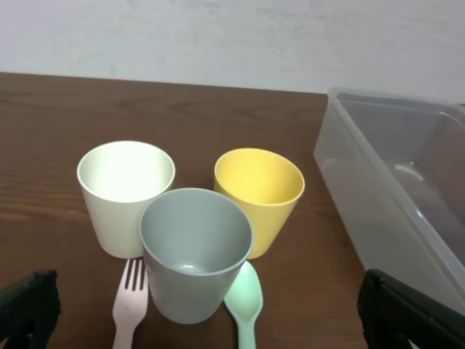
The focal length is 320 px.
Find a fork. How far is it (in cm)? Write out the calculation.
Position in the image: (128, 311)
Opposite edges: (114, 301), (147, 307)
Apparent size = √((147 - 114)² + (307 - 301)²) = 34 px
Physical size ≈ 2.6 cm
Distance = focal length × physical size / apparent size = 320 × 2.6 / 34 = 24.5 cm
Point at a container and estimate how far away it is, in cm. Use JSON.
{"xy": [412, 156], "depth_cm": 45.0}
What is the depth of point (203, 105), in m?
0.541
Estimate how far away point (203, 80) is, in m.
0.598
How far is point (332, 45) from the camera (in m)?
0.578
